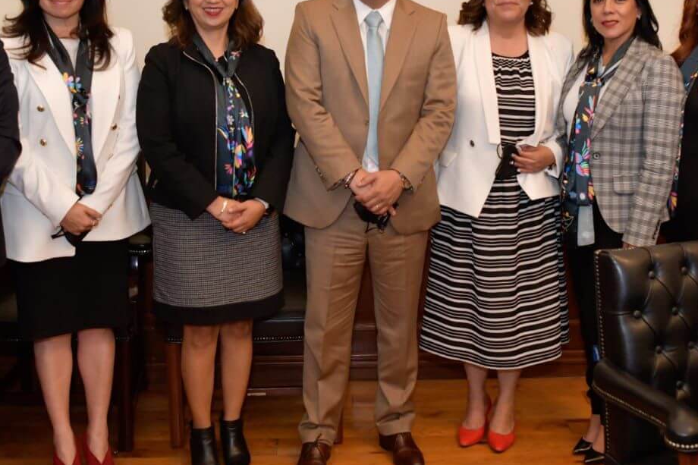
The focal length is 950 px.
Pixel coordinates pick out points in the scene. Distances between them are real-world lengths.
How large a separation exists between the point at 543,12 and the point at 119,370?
6.03 feet

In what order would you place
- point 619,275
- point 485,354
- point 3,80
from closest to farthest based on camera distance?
point 619,275 < point 3,80 < point 485,354

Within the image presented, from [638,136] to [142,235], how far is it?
5.49 feet

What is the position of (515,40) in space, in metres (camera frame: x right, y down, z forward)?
(0.54, -0.63, 3.09)

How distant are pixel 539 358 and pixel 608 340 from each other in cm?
110

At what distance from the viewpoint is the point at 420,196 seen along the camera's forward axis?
2.99 metres

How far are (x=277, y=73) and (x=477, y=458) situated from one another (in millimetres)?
1430

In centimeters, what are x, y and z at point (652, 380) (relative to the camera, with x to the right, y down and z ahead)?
(65, 32, 206)

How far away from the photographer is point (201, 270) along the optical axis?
9.50ft

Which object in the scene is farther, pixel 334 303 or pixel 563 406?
pixel 563 406

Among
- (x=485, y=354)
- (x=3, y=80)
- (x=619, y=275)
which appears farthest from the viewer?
(x=485, y=354)

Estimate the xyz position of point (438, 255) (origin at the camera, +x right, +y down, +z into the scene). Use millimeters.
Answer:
(303, 76, 3221)

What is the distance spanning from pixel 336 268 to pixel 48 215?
0.87 meters

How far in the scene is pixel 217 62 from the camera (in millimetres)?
2858

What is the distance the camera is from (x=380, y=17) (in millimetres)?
2909

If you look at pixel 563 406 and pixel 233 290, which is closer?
pixel 233 290

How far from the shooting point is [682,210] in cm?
299

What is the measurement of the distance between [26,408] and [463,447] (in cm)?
167

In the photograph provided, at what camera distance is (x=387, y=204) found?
113 inches

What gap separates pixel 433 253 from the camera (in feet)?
10.6

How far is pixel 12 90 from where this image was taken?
261 centimetres

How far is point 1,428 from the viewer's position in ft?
11.4

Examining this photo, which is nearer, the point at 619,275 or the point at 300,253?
the point at 619,275
